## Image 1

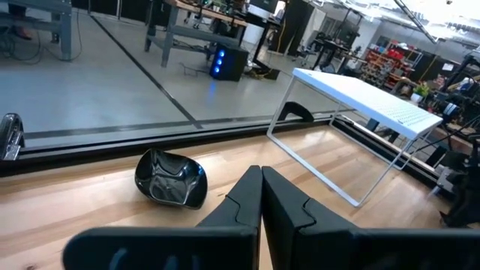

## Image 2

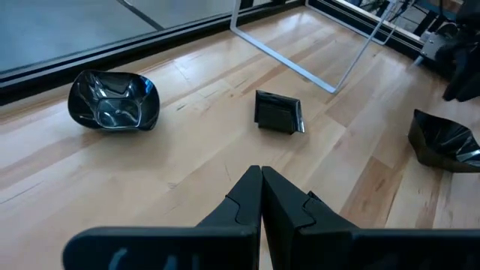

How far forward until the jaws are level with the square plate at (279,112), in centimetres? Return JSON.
{"answer_cm": 21}
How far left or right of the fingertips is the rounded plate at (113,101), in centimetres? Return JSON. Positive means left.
{"left_cm": 15}
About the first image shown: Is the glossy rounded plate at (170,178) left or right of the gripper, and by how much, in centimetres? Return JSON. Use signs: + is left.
{"left_cm": 10}
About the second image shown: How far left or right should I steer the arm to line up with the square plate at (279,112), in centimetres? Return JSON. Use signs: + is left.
{"left_cm": -4}
